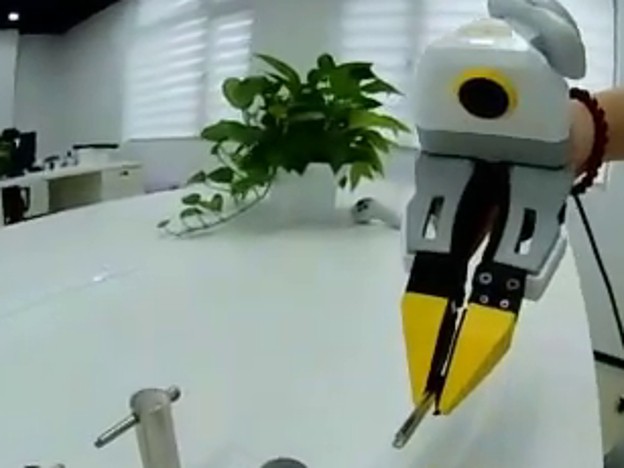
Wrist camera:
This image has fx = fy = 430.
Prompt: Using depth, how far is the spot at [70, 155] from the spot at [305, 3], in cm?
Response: I get 242.2 cm.

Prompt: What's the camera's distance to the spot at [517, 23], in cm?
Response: The camera is 16.8 cm from the spot at [517, 23].

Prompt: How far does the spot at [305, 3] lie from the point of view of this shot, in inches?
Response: The camera is 106.8 in from the spot at [305, 3].

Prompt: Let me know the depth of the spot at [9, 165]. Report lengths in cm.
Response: The camera is 270.8 cm from the spot at [9, 165].

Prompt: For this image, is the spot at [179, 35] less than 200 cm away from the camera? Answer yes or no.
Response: no

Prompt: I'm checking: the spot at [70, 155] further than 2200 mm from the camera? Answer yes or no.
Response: yes

